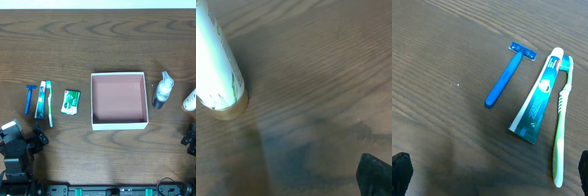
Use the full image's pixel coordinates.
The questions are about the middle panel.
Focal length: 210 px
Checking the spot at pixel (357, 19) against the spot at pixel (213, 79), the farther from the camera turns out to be the spot at pixel (357, 19).
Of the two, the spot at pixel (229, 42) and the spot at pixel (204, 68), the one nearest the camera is the spot at pixel (204, 68).
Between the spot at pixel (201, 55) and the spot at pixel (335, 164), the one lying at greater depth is the spot at pixel (335, 164).
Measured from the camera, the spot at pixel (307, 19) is 30.7 cm away.
